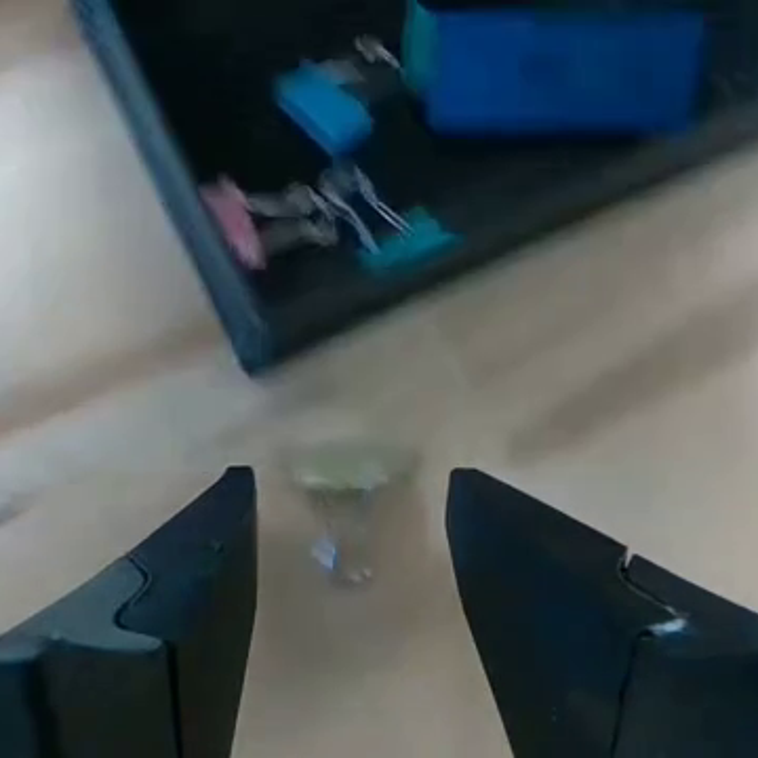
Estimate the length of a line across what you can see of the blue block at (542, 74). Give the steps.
Real span: about 5.3 cm
Opposite edges: (420, 74), (702, 74)
Apparent span = 702 - 420 = 282 px
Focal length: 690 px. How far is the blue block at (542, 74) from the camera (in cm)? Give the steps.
Distance = focal length * real span / apparent span = 690 * 5.3 / 282 = 13.0 cm
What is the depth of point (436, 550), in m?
0.120
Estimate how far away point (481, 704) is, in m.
0.116
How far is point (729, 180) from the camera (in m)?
0.139
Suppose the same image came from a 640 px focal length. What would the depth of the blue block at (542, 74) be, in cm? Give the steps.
Distance = focal length * real span / apparent span = 640 * 5.3 / 282 = 12.0 cm
